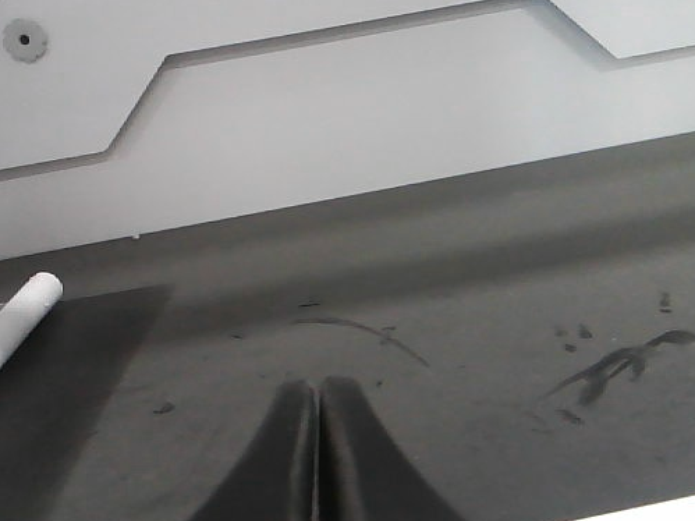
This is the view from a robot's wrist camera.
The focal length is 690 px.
Estimate the camera's range to the spot at column 14, row 135.
Answer:
approx. 89.1 cm
How much distance separates the camera from the spot at column 103, row 35?
Answer:
approx. 86.5 cm
Figure out whether the spot at column 598, row 29 or the spot at column 128, row 378 is nearer the camera.
Answer:
the spot at column 128, row 378
Could you check which is nearer to the camera, the spot at column 307, row 369 or the spot at column 45, row 53?
Answer:
the spot at column 307, row 369
camera to the spot at column 236, row 56 distance pls
Answer:
approx. 91.7 cm
What is the Euclidean distance between the spot at column 236, row 56 and the spot at column 103, row 35?
Answer:
approx. 16.9 cm
